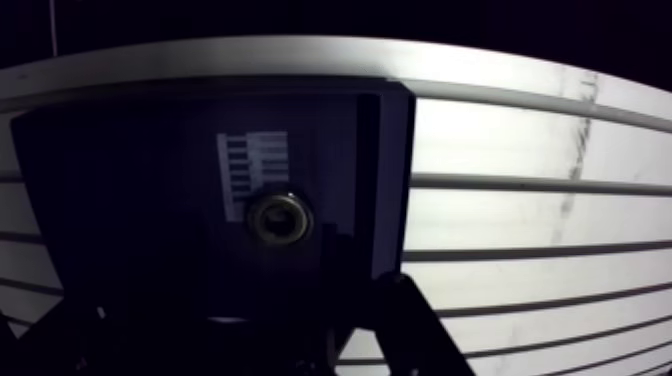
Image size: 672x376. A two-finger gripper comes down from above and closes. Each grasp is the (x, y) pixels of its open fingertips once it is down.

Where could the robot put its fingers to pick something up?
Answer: [[277, 171], [282, 254]]

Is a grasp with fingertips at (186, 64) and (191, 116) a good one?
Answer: Yes

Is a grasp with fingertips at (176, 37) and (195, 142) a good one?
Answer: Yes

